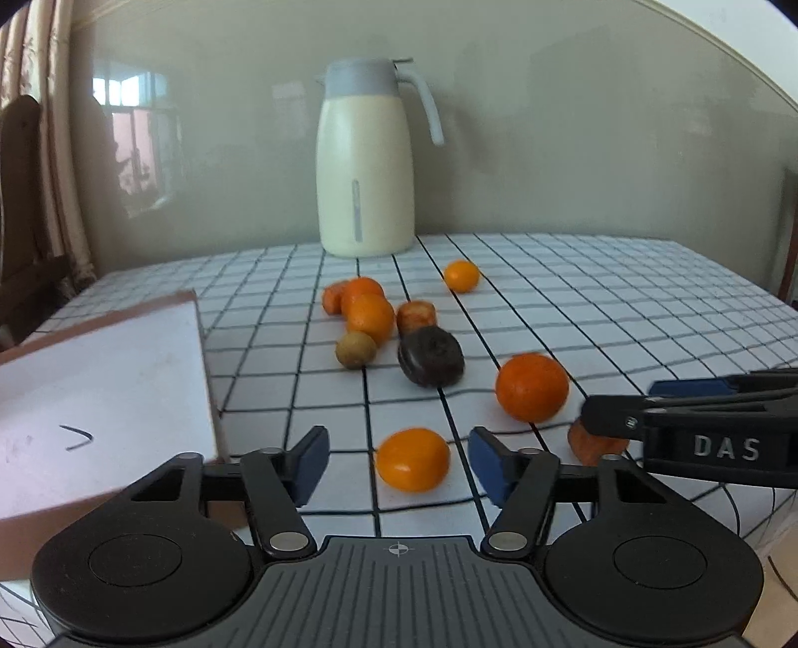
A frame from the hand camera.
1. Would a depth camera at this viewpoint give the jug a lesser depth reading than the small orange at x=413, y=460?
no
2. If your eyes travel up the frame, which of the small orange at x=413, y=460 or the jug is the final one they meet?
the jug
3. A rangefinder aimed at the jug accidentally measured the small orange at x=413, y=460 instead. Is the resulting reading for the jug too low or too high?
too low
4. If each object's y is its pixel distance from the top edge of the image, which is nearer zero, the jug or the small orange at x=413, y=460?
the jug
